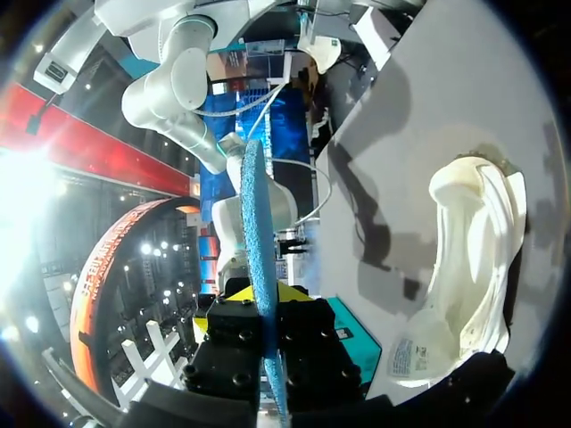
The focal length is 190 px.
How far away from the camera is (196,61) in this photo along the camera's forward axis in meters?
0.262

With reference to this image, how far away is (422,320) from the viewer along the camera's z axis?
208 millimetres

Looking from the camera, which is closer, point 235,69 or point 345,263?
point 345,263

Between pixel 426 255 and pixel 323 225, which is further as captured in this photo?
pixel 323 225

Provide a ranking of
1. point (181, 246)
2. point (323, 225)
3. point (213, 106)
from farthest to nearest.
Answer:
point (181, 246), point (213, 106), point (323, 225)

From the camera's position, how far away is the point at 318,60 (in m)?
1.426

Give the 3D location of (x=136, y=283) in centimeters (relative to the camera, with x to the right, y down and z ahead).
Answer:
(-377.5, 186.2, 366.2)

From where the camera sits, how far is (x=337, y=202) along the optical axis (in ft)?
2.181

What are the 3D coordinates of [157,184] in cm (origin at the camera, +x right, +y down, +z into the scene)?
(-344.1, -82.8, 450.2)

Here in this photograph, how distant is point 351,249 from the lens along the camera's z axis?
54.3 cm

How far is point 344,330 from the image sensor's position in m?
0.424

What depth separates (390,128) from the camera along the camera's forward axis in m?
0.296

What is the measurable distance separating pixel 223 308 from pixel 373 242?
16.46 inches

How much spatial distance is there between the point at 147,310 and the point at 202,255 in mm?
2853

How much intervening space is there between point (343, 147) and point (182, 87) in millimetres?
484

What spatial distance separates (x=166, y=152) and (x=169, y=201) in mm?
1796

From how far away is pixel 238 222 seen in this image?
1.224 ft

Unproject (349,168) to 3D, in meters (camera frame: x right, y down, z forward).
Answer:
(0.210, -0.136, 0.529)

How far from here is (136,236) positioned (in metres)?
3.628

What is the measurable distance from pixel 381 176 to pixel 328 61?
1.736 meters

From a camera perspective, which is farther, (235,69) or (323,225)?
(235,69)

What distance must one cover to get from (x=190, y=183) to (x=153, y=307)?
4375mm

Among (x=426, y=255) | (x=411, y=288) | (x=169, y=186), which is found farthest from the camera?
(x=169, y=186)
